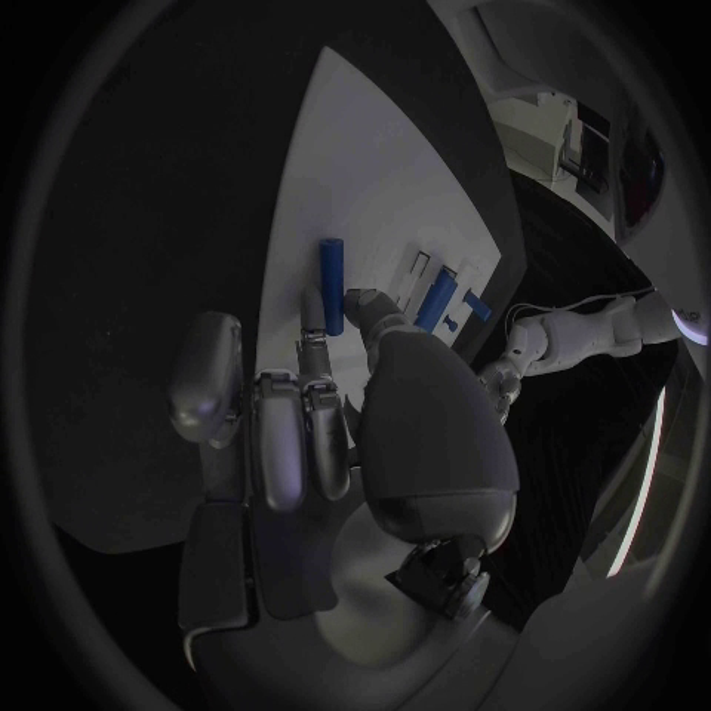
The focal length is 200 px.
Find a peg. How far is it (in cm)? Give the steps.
Position in the image: (332, 286)
Edge pixels: (331, 239), (331, 335)
Span in pixels = 335 - 239 = 96 px
Actual span ≈ 5.7 cm
Depth = focal length × actual span / span in pixels = 200 × 5.7 / 96 = 11.9 cm
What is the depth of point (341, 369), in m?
0.185
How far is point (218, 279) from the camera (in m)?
0.095
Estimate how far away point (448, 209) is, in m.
0.157
